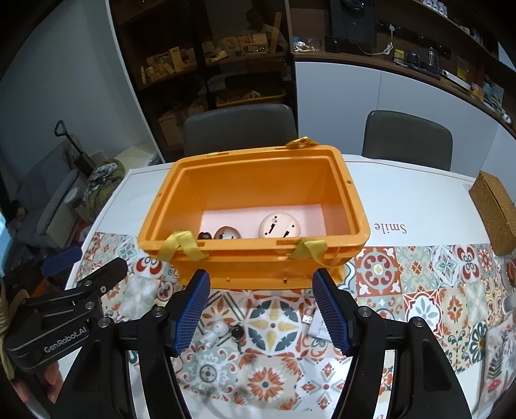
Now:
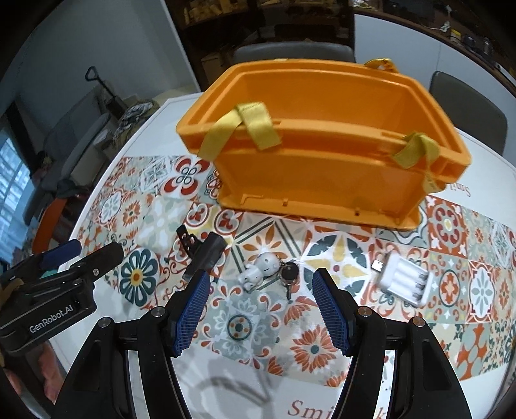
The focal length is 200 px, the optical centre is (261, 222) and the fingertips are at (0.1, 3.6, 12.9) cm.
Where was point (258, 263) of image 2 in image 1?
[213, 328]
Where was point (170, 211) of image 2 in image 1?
[144, 288]
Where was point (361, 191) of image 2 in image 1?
[282, 268]
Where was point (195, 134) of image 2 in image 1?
[151, 250]
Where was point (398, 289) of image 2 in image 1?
[326, 335]
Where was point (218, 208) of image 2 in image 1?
[180, 286]
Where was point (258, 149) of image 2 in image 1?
[194, 260]
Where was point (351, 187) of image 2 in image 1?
[273, 266]
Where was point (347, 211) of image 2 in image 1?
[277, 281]
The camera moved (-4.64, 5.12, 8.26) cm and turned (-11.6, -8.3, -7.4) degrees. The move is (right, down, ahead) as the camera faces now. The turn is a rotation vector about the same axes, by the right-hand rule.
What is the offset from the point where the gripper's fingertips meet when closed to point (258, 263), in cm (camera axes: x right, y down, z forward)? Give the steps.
Same point in image 1: (213, 328)
Lens distortion: too large to triangulate
Depth ≈ 22.0 cm
Right of the camera = (x - centre x) × depth / focal length = (258 - 261) × 22.0 / 200 = -0.3 cm
Down from the camera = (y - centre y) × depth / focal length = (263 - 222) × 22.0 / 200 = 4.5 cm
Offset = (right, down, depth) - fingertips = (-0.3, 4.5, 22.0) - (0.1, 3.6, 12.9) = (-0.4, 0.9, 9.1) cm
Between the fingers? no
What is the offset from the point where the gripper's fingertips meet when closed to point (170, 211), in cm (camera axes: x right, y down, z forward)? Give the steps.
Same point in image 1: (144, 288)
Lens distortion: too large to triangulate
Depth ≈ 31.0 cm
Right of the camera ≈ -15.2 cm
Down from the camera ≈ -1.7 cm
Offset = (right, down, depth) - fingertips = (-15.2, -1.7, 31.0) - (0.1, 3.6, 12.9) = (-15.3, -5.3, 18.1) cm
Between the fingers? no
